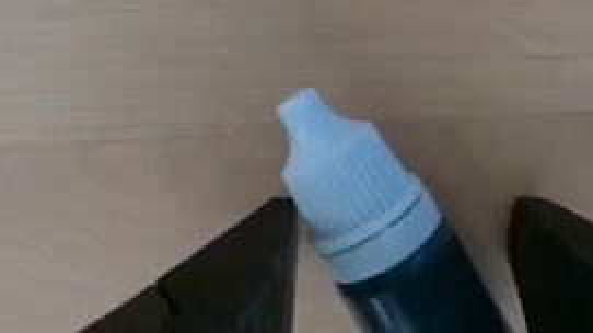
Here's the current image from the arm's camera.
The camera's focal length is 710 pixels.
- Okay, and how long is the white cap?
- 2.8 cm
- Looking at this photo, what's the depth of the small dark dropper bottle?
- 9.7 cm
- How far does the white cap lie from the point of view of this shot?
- 9.8 cm
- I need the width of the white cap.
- 1.6 cm
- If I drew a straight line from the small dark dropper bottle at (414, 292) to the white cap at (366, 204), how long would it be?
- 1.4 cm
